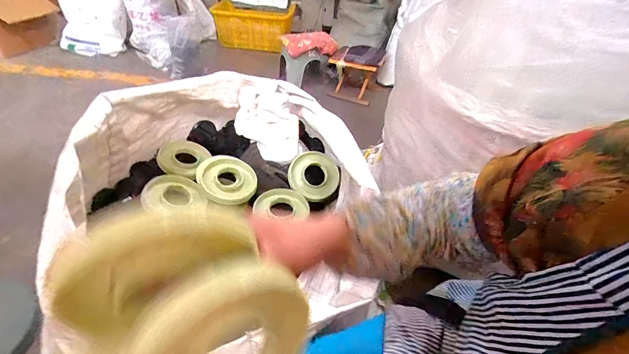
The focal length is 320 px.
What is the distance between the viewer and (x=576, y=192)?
20.4cm

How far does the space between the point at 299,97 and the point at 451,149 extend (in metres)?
0.438

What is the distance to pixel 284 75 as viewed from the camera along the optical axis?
263.0cm

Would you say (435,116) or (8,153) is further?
(8,153)

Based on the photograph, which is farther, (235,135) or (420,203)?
(235,135)

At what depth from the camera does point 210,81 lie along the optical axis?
0.755 m

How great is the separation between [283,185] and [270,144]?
0.427ft

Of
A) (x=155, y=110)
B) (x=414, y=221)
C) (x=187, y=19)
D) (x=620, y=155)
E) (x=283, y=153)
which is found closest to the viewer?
(x=620, y=155)

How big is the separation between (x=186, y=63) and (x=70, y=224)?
223.2 cm

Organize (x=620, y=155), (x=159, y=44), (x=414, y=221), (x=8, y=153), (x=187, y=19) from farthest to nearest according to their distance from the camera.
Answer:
(x=159, y=44), (x=187, y=19), (x=8, y=153), (x=414, y=221), (x=620, y=155)

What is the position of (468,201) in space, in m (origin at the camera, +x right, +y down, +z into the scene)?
(0.165, 0.027, 0.338)

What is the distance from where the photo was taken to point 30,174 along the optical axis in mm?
1398

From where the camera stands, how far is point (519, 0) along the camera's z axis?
0.470 meters

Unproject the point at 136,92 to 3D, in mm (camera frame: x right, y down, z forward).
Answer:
(-360, -171, 637)

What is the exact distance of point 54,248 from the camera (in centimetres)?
41.2

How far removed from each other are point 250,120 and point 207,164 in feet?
0.576

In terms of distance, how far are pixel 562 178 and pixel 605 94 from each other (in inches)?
15.25

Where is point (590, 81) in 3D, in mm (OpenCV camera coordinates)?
(402, -139, 459)

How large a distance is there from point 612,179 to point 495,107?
41.3 centimetres

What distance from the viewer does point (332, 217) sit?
0.305m

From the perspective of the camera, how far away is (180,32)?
2137mm

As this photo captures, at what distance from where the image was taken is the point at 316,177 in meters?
0.830

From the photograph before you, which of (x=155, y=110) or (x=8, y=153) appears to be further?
(x=8, y=153)
